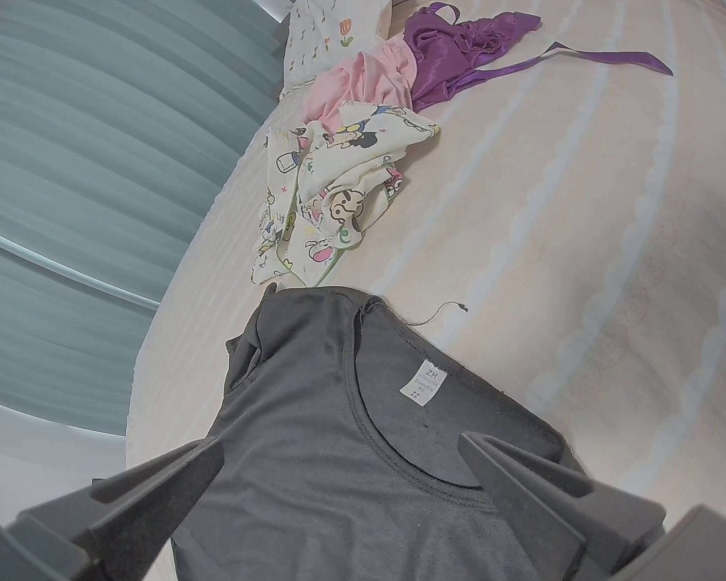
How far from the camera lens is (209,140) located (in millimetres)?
1139

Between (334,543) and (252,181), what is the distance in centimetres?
81.3

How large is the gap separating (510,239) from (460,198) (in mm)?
64

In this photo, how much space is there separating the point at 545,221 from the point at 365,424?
20.4 centimetres

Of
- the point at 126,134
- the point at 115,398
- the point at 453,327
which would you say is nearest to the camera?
the point at 453,327

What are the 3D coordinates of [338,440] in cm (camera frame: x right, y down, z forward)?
(-1.9, 12.6, 19.7)

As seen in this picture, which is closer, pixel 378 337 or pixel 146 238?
pixel 378 337

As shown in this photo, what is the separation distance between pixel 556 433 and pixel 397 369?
116 millimetres

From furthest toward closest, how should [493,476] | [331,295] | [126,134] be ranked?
[126,134], [331,295], [493,476]

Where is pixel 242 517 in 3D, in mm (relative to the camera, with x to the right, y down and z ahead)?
(-137, 267, 218)

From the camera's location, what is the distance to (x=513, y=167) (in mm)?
202

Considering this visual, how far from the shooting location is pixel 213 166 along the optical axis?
1218 millimetres

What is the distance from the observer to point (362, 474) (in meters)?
0.17

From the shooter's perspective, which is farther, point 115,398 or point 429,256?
point 115,398

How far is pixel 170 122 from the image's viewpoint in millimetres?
977

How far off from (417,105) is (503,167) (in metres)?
0.18

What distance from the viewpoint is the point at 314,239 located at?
315mm

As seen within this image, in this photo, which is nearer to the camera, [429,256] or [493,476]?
[493,476]

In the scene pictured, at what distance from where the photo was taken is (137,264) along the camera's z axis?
3.902ft

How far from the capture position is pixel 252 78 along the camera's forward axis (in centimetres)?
110.8

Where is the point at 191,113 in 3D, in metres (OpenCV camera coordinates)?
(-0.847, -0.936, 1.019)

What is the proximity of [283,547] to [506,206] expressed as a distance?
369mm

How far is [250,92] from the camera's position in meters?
1.14
